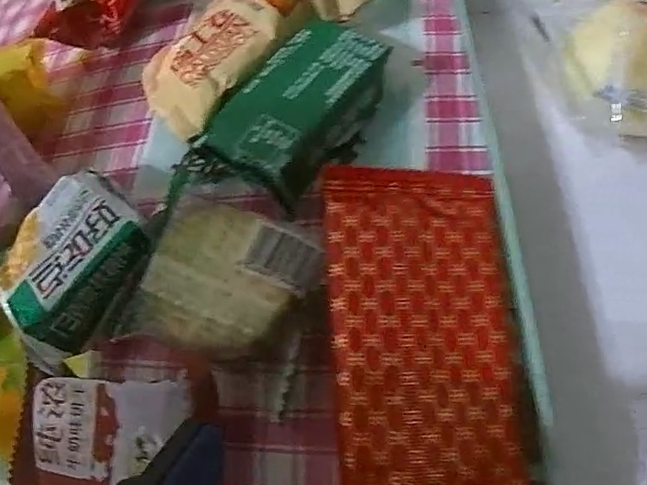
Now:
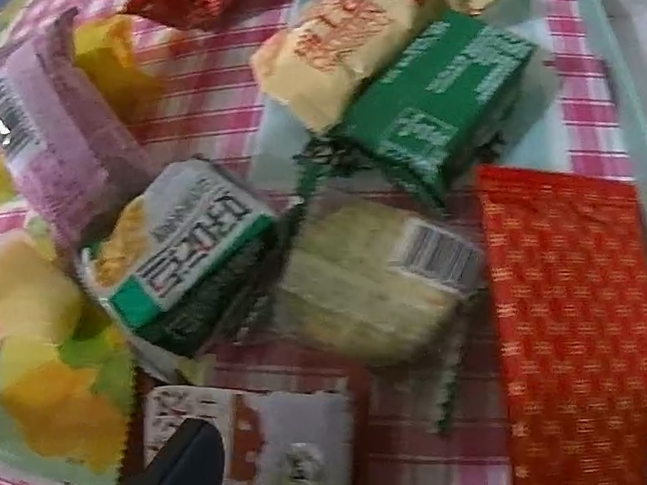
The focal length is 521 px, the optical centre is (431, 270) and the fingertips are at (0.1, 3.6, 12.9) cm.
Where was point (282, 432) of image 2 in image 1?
[132, 417]
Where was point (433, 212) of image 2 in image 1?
[279, 213]
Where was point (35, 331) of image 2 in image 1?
out of view
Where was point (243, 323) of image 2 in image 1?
[118, 321]
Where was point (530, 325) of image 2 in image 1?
[359, 318]
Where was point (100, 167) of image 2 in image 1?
[4, 182]
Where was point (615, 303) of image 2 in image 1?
[453, 295]
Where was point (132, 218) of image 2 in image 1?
[29, 228]
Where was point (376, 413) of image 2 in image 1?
[224, 404]
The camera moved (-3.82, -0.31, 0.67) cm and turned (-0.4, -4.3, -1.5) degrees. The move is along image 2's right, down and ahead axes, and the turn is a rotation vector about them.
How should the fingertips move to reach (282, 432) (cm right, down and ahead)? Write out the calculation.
Same point in image 1: (132, 417)
Lens distortion: too large to triangulate
Depth ≈ 12.5 cm
Right of the camera ≈ -3.8 cm
Down from the camera ≈ 4.2 cm
Offset = (right, down, depth) − fingertips = (-3.8, 4.2, 12.5) − (0.1, 3.6, 12.9) = (-3.9, 0.6, -0.4) cm
Is that point where the fingertips would close? maybe
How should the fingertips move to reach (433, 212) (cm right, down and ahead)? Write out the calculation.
Same point in image 1: (279, 213)
Lens distortion: small
Corrected for the turn = (279, 213) rotated by (0.4, 4.3, 1.5) degrees = (322, 207)
Shift in x = 322 − 433 = -111 px
Pixels from centre = 322 − 431 = -109 px
Depth = (focal length × move right − pixels from centre × move ahead) / shift = (521 × (-3.82) − (-109) × 0.67) / (-111) = (-1990.22 − (-73.03)) / (-111) = -1917.19 / (-111) = 17.3 cm
Right of the camera = (x − centre x) × depth / focal length = (433 − 431) × 17.3 / 521 = 0.1 cm
Down from the camera = (y − centre y) × depth / focal length = (212 − 270) × 17.3 / 521 = -1.9 cm
Offset = (right, down, depth) − fingertips = (0.1, -1.9, 17.3) − (0.1, 3.6, 12.9) = (0.0, -5.5, 4.4) cm
Is that point where the fingertips would close? no
